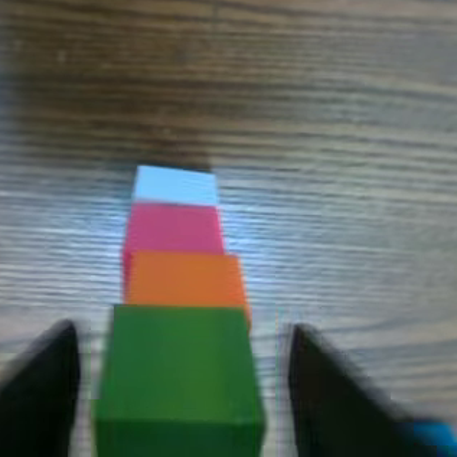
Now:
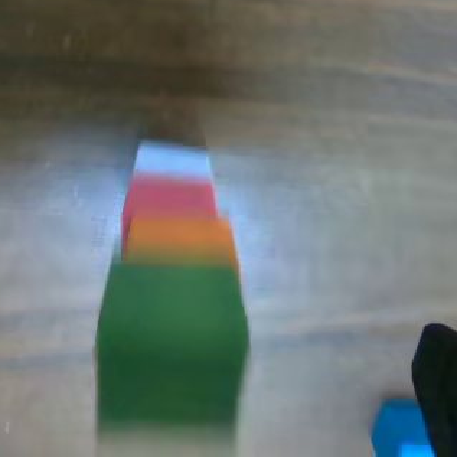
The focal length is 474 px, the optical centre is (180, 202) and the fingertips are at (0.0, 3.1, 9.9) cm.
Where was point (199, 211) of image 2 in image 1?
[204, 240]
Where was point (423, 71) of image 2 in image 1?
[440, 84]
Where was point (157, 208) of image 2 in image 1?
[160, 237]
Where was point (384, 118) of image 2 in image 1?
[399, 133]
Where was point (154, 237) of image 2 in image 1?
[157, 274]
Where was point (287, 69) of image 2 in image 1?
[295, 83]
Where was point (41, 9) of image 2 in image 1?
[31, 23]
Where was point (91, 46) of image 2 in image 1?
[87, 62]
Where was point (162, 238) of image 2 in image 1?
[165, 275]
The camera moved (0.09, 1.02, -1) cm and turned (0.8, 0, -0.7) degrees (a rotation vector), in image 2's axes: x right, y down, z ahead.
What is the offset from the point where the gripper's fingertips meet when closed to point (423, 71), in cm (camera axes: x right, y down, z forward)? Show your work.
Match in image 1: (440, 84)
Lens distortion: small
Corrected for the turn = (440, 84) rotated by (-0.8, 0, 0.7) degrees = (441, 94)
Shift in y = 94 - 71 = 23 px
Pixels from centre = 94 - 202 = -108 px
Depth = (focal length × move down - pixels from centre × move ahead) / shift = (474 × 1.02 - (-108) × (-1)) / 23 = (483.48 - 108) / 23 = 375.48 / 23 = 16.3 cm
Right of the camera = (x - centre x) × depth / focal length = (423 - 180) × 16.3 / 474 = 8.4 cm
Down from the camera = (y - centre y) × depth / focal length = (71 - 202) × 16.3 / 474 = -4.5 cm
Offset = (right, down, depth) - fingertips = (8.4, -4.5, 16.3) - (0.0, 3.1, 9.9) = (8.4, -7.6, 6.4) cm
Between the fingers? no
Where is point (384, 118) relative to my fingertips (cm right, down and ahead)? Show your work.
Match in image 1: (399, 133)
Lens distortion: small
Corrected for the turn = (399, 133) rotated by (-0.8, 0, 0.7) degrees = (399, 142)
Shift in y = 142 - 118 = 24 px
Pixels from centre = 142 - 202 = -60 px
Depth = (focal length × move down - pixels from centre × move ahead) / shift = (474 × 1.02 - (-60) × (-1)) / 24 = (483.48 - 60) / 24 = 423.48 / 24 = 17.6 cm
Right of the camera = (x - centre x) × depth / focal length = (384 - 180) × 17.6 / 474 = 7.6 cm
Down from the camera = (y - centre y) × depth / focal length = (118 - 202) × 17.6 / 474 = -3.1 cm
Offset = (right, down, depth) - fingertips = (7.6, -3.1, 17.6) - (0.0, 3.1, 9.9) = (7.6, -6.2, 7.7) cm
Between the fingers? no
